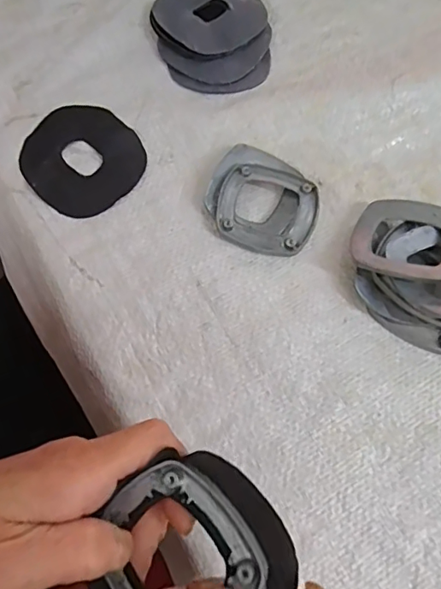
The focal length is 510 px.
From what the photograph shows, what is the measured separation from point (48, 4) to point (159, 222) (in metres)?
0.212

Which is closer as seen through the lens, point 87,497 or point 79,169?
point 87,497

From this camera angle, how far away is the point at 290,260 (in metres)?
0.322

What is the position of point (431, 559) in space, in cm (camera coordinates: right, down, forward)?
(10.3, 13.0, 28.3)

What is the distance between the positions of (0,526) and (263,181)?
0.788ft

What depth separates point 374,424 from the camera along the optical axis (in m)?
0.300

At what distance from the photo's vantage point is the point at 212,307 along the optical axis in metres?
0.310

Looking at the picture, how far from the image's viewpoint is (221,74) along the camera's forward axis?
35.6 centimetres

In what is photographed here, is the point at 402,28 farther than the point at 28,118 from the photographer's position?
Yes

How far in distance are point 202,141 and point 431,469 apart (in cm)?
23.7

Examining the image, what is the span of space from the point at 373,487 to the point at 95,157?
0.841 ft

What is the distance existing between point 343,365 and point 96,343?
14.3cm

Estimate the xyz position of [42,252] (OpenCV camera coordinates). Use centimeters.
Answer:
(-11.3, -2.7, 31.1)

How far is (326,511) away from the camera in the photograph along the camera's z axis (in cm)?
28.4

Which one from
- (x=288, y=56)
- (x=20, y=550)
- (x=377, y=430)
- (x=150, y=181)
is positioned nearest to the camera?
(x=20, y=550)

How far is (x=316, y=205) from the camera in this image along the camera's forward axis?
32.5cm

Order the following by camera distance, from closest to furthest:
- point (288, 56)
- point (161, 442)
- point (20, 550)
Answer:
point (20, 550) < point (161, 442) < point (288, 56)

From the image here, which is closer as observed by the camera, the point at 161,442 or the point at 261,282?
the point at 161,442

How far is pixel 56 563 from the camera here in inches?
7.07

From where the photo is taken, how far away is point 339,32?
38.3 centimetres

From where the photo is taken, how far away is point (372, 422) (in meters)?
0.300

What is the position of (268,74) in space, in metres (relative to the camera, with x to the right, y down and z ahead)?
(0.036, -0.165, 0.367)

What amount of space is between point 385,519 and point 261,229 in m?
0.170
